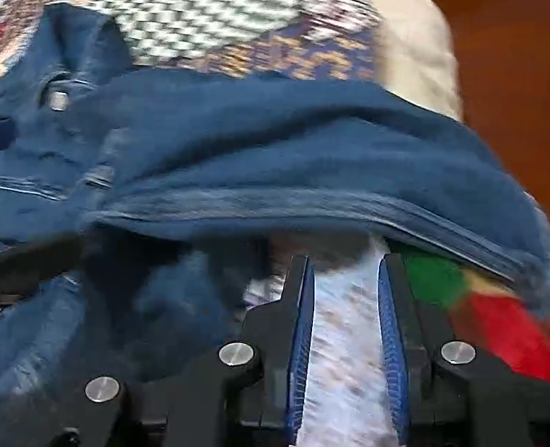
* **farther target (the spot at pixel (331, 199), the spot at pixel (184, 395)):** spot at pixel (331, 199)
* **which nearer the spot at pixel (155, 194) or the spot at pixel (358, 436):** spot at pixel (358, 436)
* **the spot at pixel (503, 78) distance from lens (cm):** 98.0
